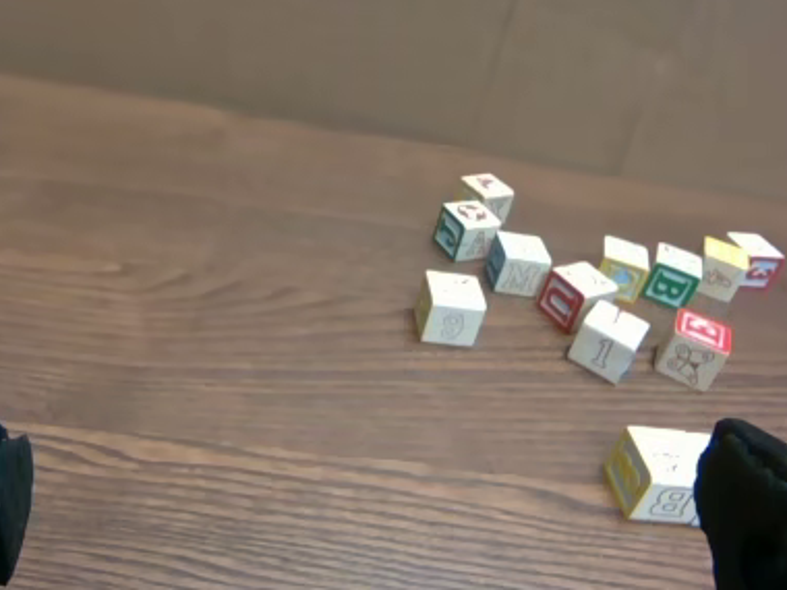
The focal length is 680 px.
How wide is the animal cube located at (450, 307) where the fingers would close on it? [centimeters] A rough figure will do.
4 cm
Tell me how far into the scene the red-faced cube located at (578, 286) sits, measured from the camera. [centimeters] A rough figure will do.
40 cm
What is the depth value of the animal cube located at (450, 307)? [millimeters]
361 mm
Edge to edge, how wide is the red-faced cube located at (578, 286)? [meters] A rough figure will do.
0.04 m
